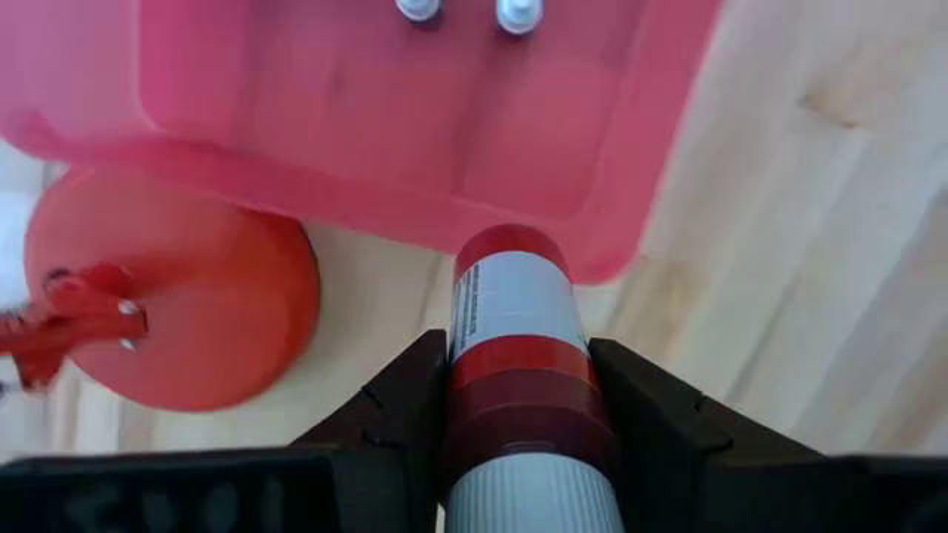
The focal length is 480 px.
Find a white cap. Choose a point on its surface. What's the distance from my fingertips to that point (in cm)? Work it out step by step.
Where the fingertips would meet: pixel (522, 355), depth ~ 11.0 cm
White cap: pixel (544, 493), depth ~ 6.8 cm
Forward = object depth - fingertip depth = 6.8 - 11.0 = -4.2 cm
Right of the fingertips ~ -0.1 cm
Down from the fingertips ~ 1.2 cm
Distance = sqrt(forward**2 + right**2 + down**2) = sqrt((-4.2)**2 + (-0.1)**2 + 1.2**2) = 4.4 cm
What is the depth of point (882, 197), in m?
0.243
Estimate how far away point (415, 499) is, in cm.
6.2
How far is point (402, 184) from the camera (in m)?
0.249
